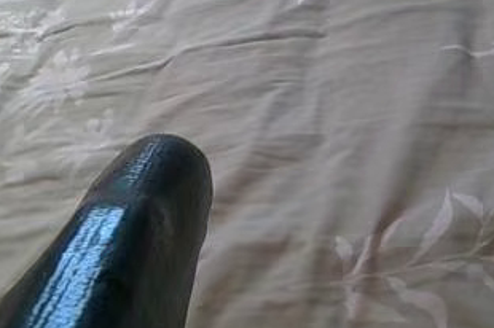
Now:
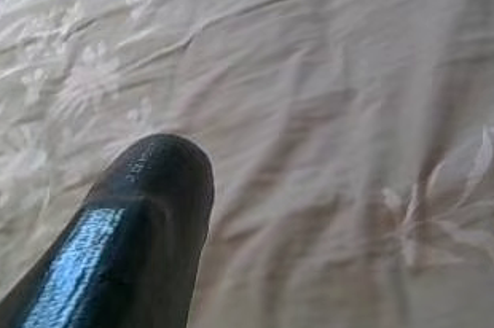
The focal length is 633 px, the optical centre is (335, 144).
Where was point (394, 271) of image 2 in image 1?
[333, 321]
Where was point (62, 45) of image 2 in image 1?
[36, 45]
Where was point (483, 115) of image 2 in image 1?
[448, 179]
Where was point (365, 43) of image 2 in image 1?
[341, 94]
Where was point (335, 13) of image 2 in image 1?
[316, 61]
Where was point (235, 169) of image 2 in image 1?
hidden
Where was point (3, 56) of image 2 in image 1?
out of view
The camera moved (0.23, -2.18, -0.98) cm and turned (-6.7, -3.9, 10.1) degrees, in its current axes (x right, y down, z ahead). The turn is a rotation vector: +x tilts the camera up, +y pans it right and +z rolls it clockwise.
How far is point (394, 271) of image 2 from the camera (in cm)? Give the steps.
Match in image 1: (333, 321)
Lens distortion: small
Without the rotation = (333, 321) rotated by (6.7, 3.9, -10.1) degrees = (400, 238)
Parallax in y = 238 - 271 = -33 px
Pixels from centre = 238 - 144 = 94 px
Depth = (focal length * move down - pixels from centre * move ahead) / parallax = (633 * (-2.18) - 94 * (-0.98)) / (-33) = (-1379.94 - (-92.12)) / (-33) = -1287.82 / (-33) = 39.0 cm
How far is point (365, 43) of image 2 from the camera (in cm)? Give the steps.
Match in image 1: (341, 94)
Lens distortion: small
Without the rotation = (341, 94) rotated by (6.7, 3.9, -10.1) degrees = (369, 14)
Parallax in y = 14 - 43 = -29 px
Pixels from centre = 14 - 144 = -130 px
Depth = (focal length * move down - pixels from centre * move ahead) / parallax = (633 * (-2.18) - (-130) * (-0.98)) / (-29) = (-1379.94 - 127.4) / (-29) = -1507.34 / (-29) = 52.0 cm
